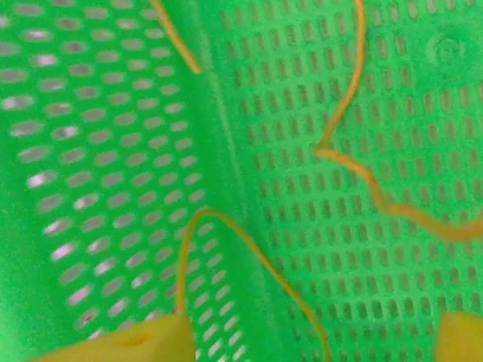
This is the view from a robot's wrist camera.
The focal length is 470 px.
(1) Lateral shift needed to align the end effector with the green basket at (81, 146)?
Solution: Maybe 7.0cm left.
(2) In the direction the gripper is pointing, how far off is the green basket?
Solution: About 6.0cm along the axis.
